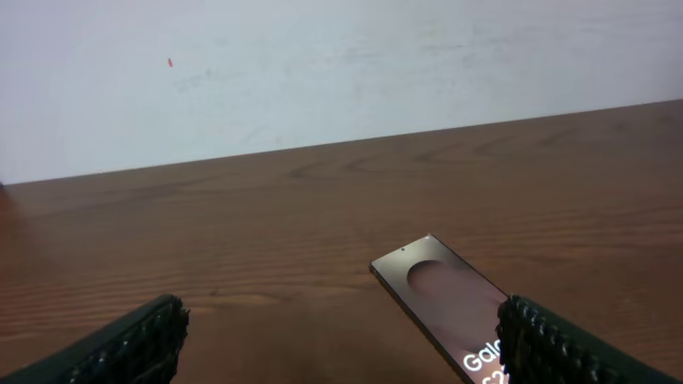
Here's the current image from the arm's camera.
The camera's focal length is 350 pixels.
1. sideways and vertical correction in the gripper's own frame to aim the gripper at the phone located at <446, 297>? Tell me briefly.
It's 0.088 metres to the right and 0.137 metres down.
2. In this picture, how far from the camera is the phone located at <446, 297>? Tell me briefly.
Close to 0.294 metres.
